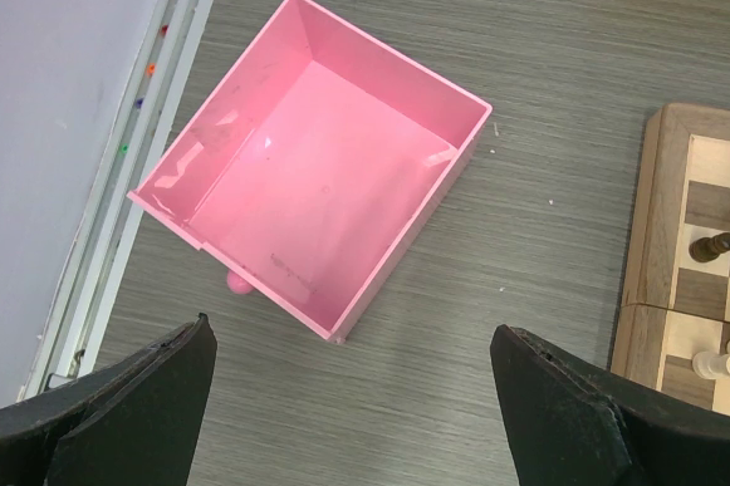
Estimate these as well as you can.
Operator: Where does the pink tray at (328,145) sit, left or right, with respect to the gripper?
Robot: Left
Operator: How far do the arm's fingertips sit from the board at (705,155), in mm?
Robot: Roughly 301 mm
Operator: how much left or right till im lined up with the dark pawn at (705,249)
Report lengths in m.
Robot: 0.214 m right
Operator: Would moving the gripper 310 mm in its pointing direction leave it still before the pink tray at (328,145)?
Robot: No
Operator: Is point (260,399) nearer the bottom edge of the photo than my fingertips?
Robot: Yes
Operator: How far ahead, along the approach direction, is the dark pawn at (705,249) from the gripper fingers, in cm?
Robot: Roughly 12.2 cm
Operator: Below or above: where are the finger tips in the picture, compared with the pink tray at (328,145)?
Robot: Below
